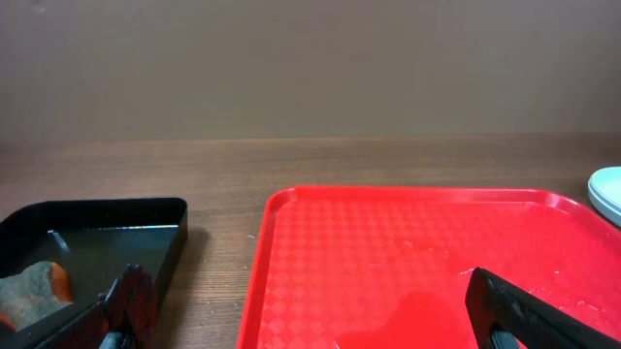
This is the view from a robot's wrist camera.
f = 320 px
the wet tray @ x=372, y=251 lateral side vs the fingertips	right
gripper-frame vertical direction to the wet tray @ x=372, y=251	down
